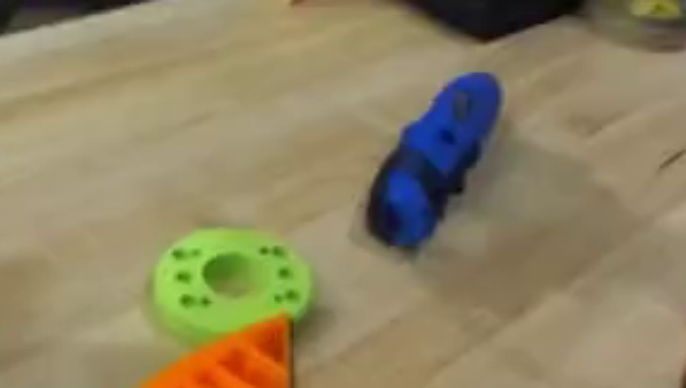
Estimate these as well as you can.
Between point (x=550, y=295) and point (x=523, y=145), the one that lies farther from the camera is point (x=523, y=145).
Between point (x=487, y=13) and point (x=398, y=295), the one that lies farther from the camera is point (x=487, y=13).
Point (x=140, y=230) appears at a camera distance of 526 millimeters.
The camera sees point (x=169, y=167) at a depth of 586 millimeters.
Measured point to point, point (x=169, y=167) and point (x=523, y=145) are 273 millimeters apart.
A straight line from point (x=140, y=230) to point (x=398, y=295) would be 160 millimeters long.
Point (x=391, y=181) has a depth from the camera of 550 millimeters.
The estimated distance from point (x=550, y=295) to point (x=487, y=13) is 346 millimeters.
